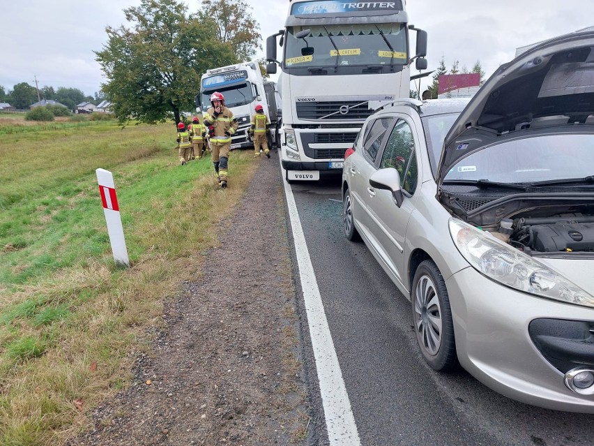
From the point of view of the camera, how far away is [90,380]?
2.66 metres

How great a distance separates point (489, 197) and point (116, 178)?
51.7 feet

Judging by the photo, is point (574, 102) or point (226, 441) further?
point (574, 102)

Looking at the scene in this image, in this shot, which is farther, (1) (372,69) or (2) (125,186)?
(2) (125,186)

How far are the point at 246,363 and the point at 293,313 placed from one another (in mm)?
767

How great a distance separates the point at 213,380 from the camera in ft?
8.91

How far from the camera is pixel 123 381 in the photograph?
2688 millimetres

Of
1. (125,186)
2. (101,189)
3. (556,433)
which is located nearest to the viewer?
(556,433)

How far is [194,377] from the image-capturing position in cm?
275

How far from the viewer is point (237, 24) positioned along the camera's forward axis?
40.4m

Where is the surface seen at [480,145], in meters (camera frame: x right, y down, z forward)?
(1.34, -0.57, 2.93)

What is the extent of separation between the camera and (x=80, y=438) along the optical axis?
2248 mm

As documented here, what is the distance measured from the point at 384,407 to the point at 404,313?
3.85ft

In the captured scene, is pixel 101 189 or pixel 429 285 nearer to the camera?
pixel 429 285

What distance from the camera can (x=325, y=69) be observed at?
24.0ft

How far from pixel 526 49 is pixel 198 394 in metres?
2.92

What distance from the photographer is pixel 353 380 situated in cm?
268

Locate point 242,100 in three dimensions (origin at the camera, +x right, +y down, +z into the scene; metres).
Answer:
(-2.10, -4.74, 15.60)

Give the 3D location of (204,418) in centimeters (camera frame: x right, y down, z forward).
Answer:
(-55, 116, 238)

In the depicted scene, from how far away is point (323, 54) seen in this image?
7.36m

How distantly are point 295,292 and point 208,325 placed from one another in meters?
0.92

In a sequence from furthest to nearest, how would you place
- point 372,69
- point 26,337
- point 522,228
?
1. point 372,69
2. point 26,337
3. point 522,228

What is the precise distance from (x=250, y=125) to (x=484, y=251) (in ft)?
45.0
